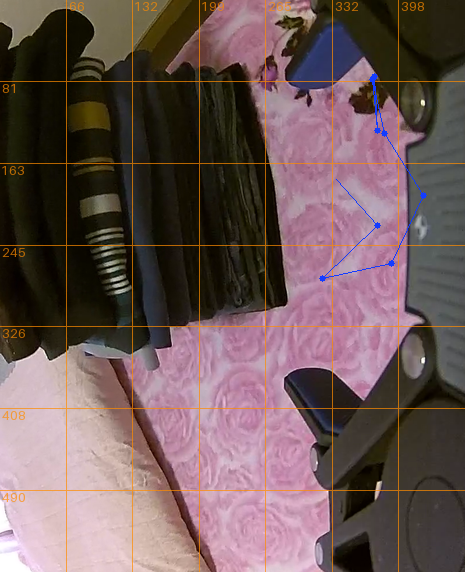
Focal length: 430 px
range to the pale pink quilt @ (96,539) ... 75.2 cm
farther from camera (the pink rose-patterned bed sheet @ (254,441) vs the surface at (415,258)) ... the pink rose-patterned bed sheet @ (254,441)
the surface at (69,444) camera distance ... 78.9 cm
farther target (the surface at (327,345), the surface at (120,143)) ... the surface at (327,345)
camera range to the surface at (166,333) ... 46.5 cm
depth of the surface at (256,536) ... 62.8 cm
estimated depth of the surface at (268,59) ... 59.2 cm
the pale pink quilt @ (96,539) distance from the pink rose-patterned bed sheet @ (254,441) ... 43.1 cm
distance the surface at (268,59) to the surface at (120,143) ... 28.7 cm
